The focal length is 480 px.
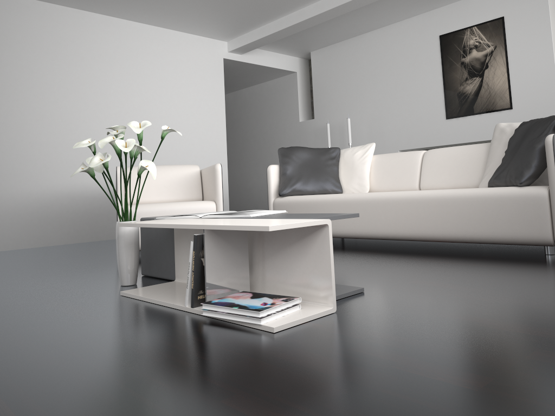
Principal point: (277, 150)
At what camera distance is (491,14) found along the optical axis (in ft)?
17.0

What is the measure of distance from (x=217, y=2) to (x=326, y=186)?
2.47 m

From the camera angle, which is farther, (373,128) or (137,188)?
(373,128)

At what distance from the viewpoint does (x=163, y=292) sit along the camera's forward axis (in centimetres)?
202

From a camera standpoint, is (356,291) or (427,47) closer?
(356,291)

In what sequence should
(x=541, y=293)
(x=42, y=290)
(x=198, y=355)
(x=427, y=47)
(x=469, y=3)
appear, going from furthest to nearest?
1. (x=427, y=47)
2. (x=469, y=3)
3. (x=42, y=290)
4. (x=541, y=293)
5. (x=198, y=355)

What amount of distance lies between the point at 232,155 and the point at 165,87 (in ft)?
9.64

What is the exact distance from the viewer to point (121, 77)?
17.8 feet

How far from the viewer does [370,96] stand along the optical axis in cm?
634

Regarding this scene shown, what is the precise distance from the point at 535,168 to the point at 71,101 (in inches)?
171

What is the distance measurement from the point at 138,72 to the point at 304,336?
4.76 meters

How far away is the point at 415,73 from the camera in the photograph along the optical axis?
585 centimetres

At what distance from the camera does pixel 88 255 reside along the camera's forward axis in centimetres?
374

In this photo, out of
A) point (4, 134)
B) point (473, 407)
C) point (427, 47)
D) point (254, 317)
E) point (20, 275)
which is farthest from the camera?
point (427, 47)

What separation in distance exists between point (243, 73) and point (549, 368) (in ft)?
21.6

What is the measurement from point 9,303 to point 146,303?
2.12 feet

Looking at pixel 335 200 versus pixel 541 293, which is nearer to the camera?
pixel 541 293

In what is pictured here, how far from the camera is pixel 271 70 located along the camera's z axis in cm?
722

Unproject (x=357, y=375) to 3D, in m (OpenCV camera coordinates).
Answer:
(0.18, 0.50, 1.06)

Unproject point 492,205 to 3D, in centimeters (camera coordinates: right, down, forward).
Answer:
(124, 31, 276)

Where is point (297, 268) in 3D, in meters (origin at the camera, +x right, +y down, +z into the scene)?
(0.07, 0.43, 1.74)

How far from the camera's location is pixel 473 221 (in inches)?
112

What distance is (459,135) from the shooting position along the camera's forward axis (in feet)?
17.8
